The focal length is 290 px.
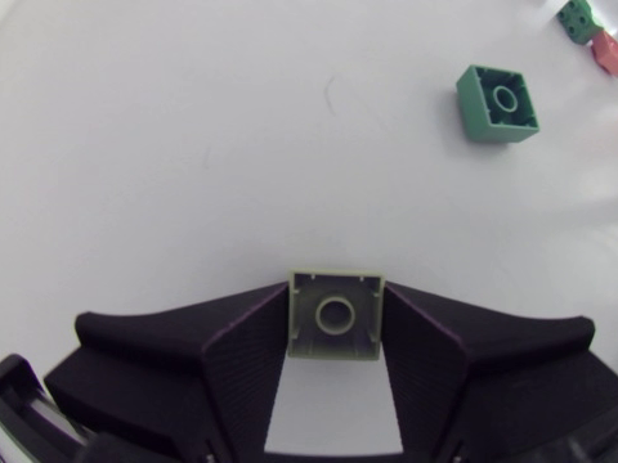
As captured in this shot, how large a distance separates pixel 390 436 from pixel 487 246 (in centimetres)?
10.4

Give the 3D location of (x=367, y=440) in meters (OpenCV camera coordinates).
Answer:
(0.026, 0.103, 0.114)

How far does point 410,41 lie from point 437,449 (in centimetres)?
16.9

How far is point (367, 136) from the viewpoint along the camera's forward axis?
0.399 feet

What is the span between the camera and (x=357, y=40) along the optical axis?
124 mm

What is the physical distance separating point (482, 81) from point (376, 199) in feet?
0.255

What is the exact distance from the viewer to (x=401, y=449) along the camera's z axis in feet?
0.371

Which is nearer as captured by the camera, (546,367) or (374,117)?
(546,367)

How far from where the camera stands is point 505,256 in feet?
0.380

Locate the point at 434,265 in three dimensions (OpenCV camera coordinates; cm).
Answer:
(5.4, 1.5, 11.7)

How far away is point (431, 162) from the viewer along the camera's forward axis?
0.120 metres

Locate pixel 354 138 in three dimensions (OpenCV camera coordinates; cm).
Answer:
(2.0, -4.1, 12.2)

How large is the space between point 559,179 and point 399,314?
0.429 feet

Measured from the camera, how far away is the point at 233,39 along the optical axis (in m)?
0.127

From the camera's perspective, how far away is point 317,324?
3.74 inches

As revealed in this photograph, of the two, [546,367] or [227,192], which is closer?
[546,367]

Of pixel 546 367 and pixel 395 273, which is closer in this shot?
pixel 546 367

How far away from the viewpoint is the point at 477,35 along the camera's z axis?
122mm

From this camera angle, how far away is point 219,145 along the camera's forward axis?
0.408ft

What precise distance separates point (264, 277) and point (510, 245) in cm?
11.5

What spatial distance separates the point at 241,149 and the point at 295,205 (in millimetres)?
35
